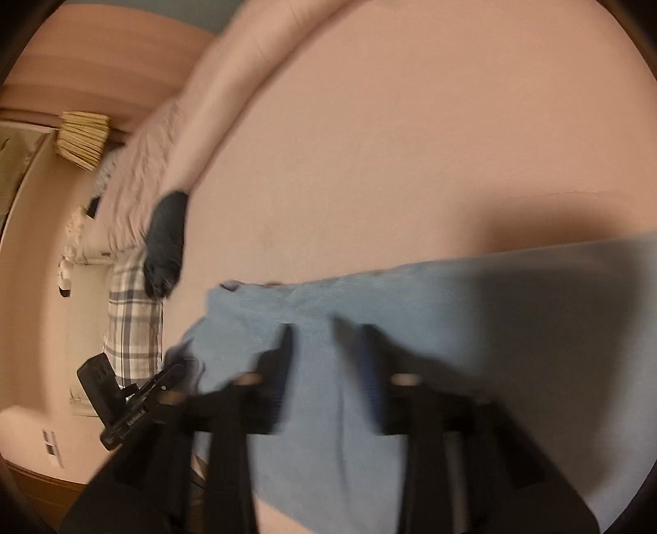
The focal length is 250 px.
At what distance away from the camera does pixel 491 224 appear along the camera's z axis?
0.311 feet

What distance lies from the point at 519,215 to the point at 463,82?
0.094m

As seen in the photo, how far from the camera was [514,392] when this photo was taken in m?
0.071

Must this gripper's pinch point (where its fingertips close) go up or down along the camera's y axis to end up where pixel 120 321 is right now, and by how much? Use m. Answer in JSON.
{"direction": "down", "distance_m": 0.119}

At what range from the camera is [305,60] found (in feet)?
0.806

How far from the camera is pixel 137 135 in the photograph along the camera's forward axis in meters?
0.782

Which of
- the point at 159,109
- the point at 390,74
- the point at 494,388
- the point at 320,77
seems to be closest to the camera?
the point at 494,388

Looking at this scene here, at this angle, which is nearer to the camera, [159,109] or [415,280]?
[415,280]

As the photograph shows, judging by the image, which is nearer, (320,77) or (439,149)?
(439,149)

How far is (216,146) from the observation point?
1.375 feet

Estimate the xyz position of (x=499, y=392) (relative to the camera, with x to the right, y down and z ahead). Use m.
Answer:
(0.070, 0.049, 0.075)

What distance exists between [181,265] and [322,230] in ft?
1.410

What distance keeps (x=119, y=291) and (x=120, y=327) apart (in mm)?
125

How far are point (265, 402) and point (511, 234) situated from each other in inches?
4.62

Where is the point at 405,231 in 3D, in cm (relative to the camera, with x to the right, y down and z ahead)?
(4.1, -2.1, 12.7)

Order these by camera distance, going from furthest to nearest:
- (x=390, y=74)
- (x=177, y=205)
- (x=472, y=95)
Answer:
1. (x=177, y=205)
2. (x=390, y=74)
3. (x=472, y=95)

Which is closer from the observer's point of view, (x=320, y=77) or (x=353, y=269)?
(x=353, y=269)

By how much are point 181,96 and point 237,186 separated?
95.0 cm

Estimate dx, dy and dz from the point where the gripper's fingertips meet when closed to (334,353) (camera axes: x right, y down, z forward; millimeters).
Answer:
(2, 8, 3)

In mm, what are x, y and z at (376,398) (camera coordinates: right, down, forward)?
(16, 41, 73)

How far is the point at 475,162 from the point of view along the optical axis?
102 millimetres

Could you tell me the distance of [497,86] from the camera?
0.292 ft

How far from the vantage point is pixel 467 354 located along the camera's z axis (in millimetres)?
88

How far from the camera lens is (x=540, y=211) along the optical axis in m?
0.077

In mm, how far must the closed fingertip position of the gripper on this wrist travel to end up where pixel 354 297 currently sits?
26

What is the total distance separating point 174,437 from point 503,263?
0.130 meters

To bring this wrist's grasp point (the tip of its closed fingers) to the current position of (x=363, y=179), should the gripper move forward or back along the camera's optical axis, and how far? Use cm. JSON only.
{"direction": "forward", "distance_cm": 2.5}
